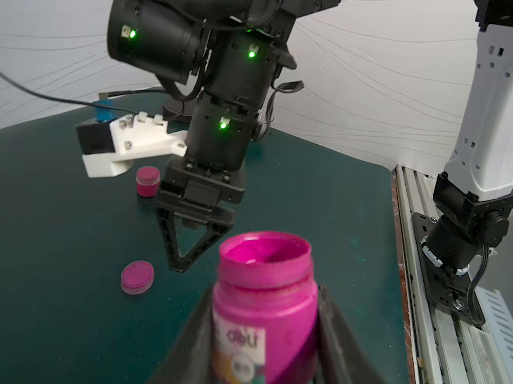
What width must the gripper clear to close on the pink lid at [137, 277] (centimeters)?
3.4 centimeters, roughly.
